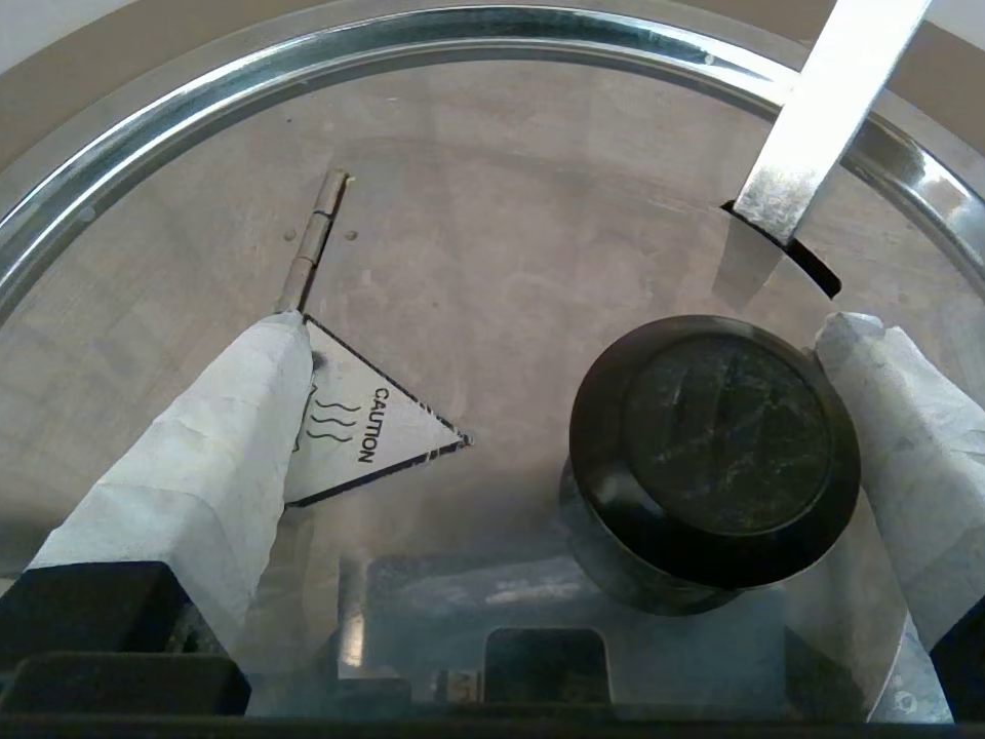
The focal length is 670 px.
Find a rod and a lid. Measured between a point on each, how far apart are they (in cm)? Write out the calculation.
Rod: at (815, 124), depth ~ 13.4 cm
Lid: at (508, 225), depth ~ 15.0 cm
Difference across the image ~ 6.5 cm
Depth difference = 15.0 - 13.4 = 1.6 cm
Distance = sqrt(difference across the image**2 + depth difference**2) = sqrt(6.5**2 + 1.6**2) = 6.7 cm
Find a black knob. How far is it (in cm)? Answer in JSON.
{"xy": [718, 456], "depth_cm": 9.6}
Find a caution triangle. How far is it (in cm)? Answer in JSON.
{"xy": [373, 436], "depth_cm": 12.6}
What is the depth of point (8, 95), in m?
0.162
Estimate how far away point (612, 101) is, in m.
0.167
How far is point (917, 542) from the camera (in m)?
0.078
